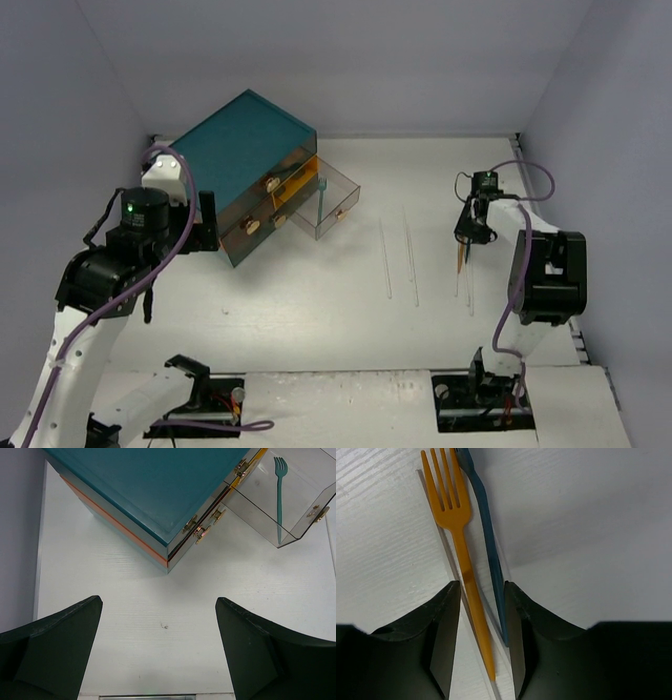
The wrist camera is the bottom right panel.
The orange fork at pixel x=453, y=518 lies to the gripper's left.
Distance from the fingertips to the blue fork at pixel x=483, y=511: 4.6 cm.
